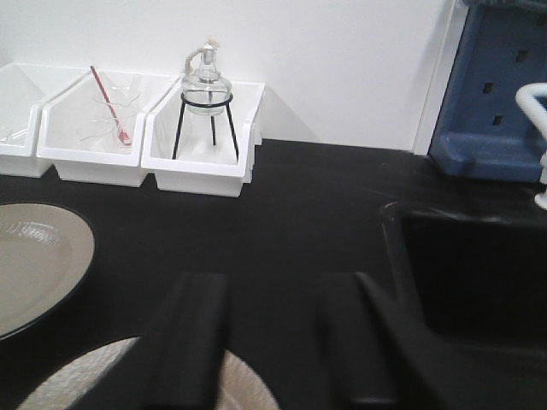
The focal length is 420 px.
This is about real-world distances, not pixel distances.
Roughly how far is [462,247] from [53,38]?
791mm

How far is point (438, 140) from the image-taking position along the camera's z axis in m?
0.767

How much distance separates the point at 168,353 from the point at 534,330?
84.4cm

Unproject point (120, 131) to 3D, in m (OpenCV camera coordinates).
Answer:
(-0.273, -0.111, 0.768)

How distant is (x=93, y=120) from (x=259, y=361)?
1.714ft

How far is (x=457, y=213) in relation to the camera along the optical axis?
0.654 m

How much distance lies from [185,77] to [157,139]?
4.18 inches

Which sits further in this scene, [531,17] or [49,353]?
[531,17]

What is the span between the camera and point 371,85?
76.7 cm

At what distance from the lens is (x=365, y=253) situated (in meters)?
0.572

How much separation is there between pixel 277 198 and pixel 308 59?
26.5 centimetres

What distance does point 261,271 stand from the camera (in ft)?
1.760

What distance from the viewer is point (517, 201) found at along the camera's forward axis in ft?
2.248

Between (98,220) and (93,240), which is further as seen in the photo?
(98,220)

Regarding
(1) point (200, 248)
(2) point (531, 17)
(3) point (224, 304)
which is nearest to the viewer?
(3) point (224, 304)

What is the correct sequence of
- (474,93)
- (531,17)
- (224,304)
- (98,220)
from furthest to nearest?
(474,93) > (531,17) > (98,220) > (224,304)

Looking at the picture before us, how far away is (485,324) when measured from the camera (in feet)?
2.450

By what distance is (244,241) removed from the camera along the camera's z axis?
58.1 cm

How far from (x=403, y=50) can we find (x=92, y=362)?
0.651 metres

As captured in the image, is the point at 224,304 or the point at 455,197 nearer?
the point at 224,304

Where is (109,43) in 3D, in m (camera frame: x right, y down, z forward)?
(-0.294, -0.270, 0.773)

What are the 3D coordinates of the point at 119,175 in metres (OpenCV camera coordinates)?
(-0.239, -0.027, 0.665)

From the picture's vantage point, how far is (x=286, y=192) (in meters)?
0.686
